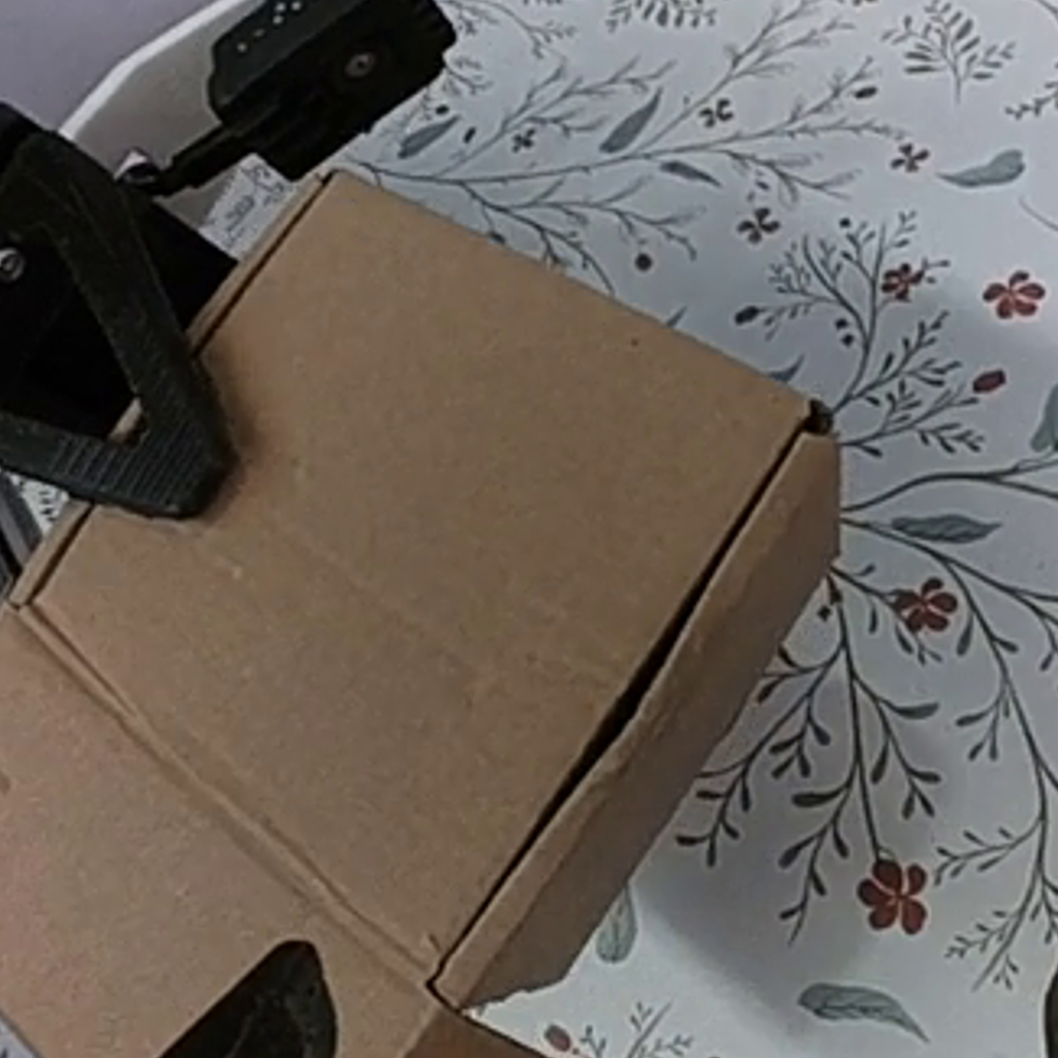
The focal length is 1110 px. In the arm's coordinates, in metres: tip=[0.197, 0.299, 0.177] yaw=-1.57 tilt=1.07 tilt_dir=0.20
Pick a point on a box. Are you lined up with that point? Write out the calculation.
Box: at (385, 711)
Where the gripper would land if it went straight down: (944, 1039)
Offset right in the picture: about -0.054 m
Offset up in the picture: about 0.044 m
Picture right, in the arm's axes = (cos(yaw), sin(yaw)) = (cos(-1.57), sin(-1.57)) = (0.001, -1.000)
Picture up, in the arm's axes = (-sin(yaw), cos(yaw)) = (1.000, 0.001)
Move = offset right * picture right + offset up * picture up = -0.054 * (0.001, -1.000) + 0.044 * (1.000, 0.001) = (0.044, 0.054) m
Goal = tip + move = (0.197, 0.299) + (0.044, 0.054) = (0.241, 0.353) m
Distance to move = sqrt(0.044^2 + 0.054^2) = 0.070 m
Lined up (within 0.02 m)? 0.070 >= 0.02, so no
